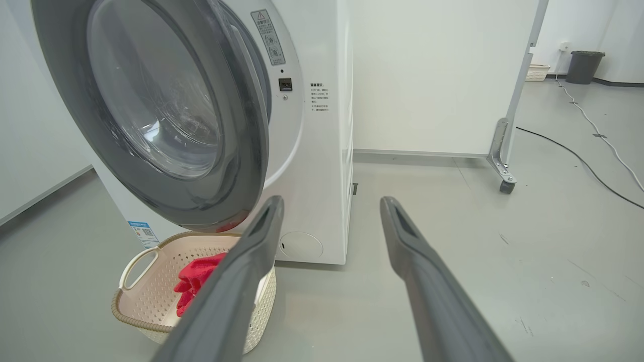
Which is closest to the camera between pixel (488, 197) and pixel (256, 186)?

pixel (256, 186)

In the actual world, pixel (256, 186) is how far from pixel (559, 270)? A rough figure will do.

~0.77 m

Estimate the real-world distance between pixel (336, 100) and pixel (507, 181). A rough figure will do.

~0.78 m

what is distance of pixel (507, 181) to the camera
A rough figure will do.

~0.85 m

